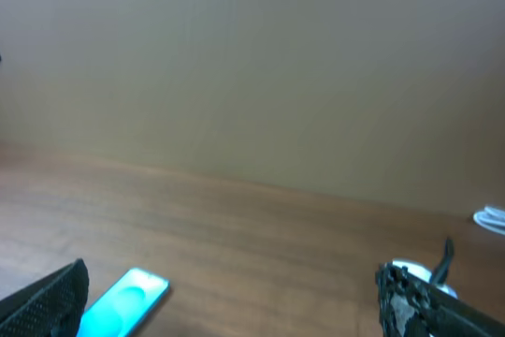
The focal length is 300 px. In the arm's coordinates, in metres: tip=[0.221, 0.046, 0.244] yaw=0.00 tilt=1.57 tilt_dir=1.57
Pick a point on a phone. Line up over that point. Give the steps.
Phone: pixel (118, 313)
Where the gripper would land: below the image
Gap right in the image: about -0.131 m
Gap up in the image: about 0.188 m
Image right, in the arm's axes = (cos(yaw), sin(yaw)) = (cos(0.00), sin(0.00)) = (1.000, 0.000)
Image up, in the arm's axes = (-sin(yaw), cos(yaw)) = (0.000, 1.000)
Move = gap right * image right + gap up * image up = -0.131 * (1.000, 0.000) + 0.188 * (0.000, 1.000) = (-0.131, 0.188) m
Target = tip + move = (0.221, 0.046) + (-0.131, 0.188) = (0.090, 0.234) m
Length of the move = sqrt((-0.131)^2 + 0.188^2) = 0.229 m
Already lined up (within 0.02 m)? 0.229 >= 0.02, so no
